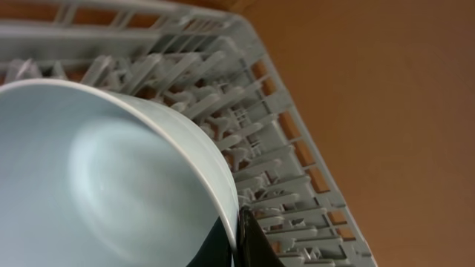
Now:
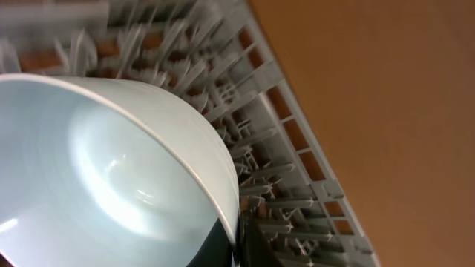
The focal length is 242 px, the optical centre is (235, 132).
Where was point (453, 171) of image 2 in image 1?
[421, 181]
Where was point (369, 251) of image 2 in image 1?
[369, 254]
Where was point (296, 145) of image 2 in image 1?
[303, 162]
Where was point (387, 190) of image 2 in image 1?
[371, 202]
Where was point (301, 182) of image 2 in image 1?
[307, 195]
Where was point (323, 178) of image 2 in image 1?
[328, 190]
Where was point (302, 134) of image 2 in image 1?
[309, 152]
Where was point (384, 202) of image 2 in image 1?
[368, 212]
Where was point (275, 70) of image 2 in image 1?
[286, 98]
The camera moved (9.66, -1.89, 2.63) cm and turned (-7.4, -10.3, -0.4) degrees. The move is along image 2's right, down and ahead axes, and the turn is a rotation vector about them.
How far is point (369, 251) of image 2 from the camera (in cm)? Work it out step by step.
Same point in image 1: (369, 254)
Lens distortion: small
Corrected for the turn = (369, 254) rotated by (7.4, 10.3, 0.4) degrees = (421, 230)
Parallax in x = 421 − 369 = 52 px
Pixels from centre = 421 − 235 = 186 px
Depth = (focal length × move right − pixels from centre × move ahead) ÷ parallax = (242 × 9.66 − 186 × 2.63) ÷ 52 = (2337.72 − 489.18) ÷ 52 = 1848.54 ÷ 52 = 35.5 cm
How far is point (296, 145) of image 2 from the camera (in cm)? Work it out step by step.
Same point in image 1: (303, 162)
Lens distortion: small
Corrected for the turn = (303, 162) rotated by (7.4, 10.3, 0.4) degrees = (352, 132)
Parallax in x = 352 − 296 = 56 px
Pixels from centre = 352 − 235 = 117 px
Depth = (focal length × move right − pixels from centre × move ahead) ÷ parallax = (242 × 9.66 − 117 × 2.63) ÷ 56 = (2337.72 − 307.71) ÷ 56 = 2030.01 ÷ 56 = 36.3 cm
